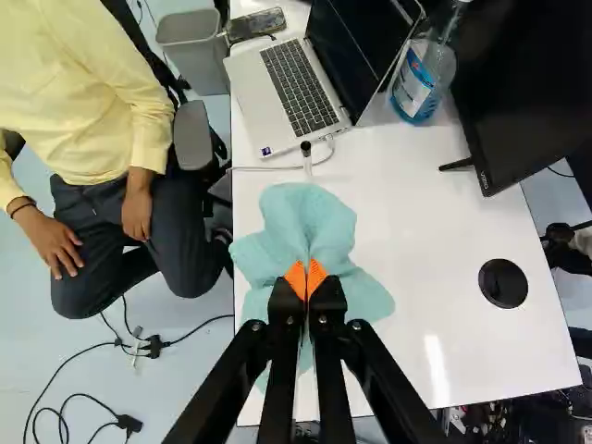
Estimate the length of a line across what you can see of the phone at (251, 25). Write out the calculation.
Actual span ≈ 15.8 cm
Edge pixels: (227, 32), (284, 17)
Span in the image = sqrt((284 - 227)^2 + (32 - 17)^2) = 59 px
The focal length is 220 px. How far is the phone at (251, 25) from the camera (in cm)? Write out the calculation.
Depth = focal length * actual span / span in the image = 220 * 15.8 / 59 = 58.9 cm
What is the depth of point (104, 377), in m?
1.125
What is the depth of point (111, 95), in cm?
52.9
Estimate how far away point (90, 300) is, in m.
0.697
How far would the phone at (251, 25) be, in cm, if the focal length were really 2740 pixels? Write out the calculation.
Depth = focal length * actual span / span in the image = 2740 * 15.8 / 59 = 733.8 cm
